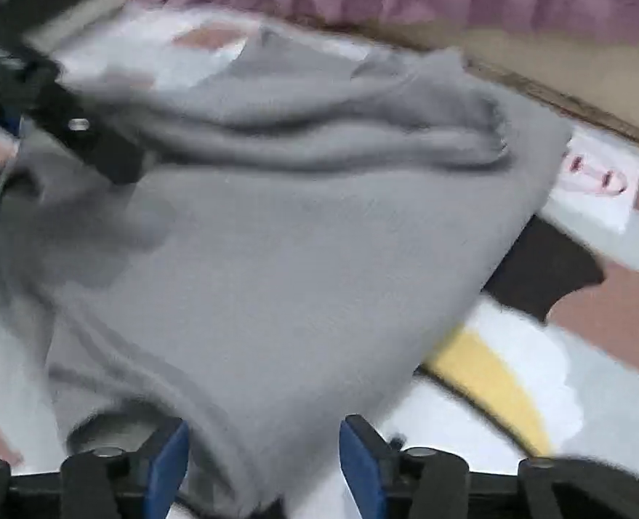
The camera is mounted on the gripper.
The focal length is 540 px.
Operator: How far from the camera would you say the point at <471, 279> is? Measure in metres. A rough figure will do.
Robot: approx. 0.24 metres
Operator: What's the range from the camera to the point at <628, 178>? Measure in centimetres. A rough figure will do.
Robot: approx. 34 centimetres
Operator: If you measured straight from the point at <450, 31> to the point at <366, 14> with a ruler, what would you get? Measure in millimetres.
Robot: approx. 82 millimetres
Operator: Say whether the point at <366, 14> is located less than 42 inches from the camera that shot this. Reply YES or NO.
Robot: YES
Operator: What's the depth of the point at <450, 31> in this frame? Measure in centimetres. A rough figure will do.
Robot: approx. 45 centimetres
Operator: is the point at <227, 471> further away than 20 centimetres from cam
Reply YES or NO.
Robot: NO
